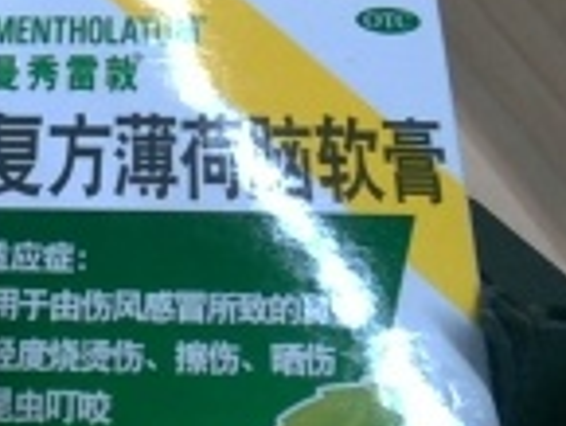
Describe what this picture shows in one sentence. A close-up of a white, green and yellow Mentholatum ointment box with Chinese text and a bright streak of glare, with a pale wooden surface and something dark at the right.
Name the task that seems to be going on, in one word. Inspection
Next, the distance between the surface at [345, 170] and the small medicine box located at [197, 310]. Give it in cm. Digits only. 1.8
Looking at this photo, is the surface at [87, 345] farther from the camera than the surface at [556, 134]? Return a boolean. false
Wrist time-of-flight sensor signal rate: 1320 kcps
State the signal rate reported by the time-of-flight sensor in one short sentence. The signal rate is 1320 kcps.
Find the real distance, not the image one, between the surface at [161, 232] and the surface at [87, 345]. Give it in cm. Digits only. 1.1
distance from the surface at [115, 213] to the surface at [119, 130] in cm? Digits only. 0.7
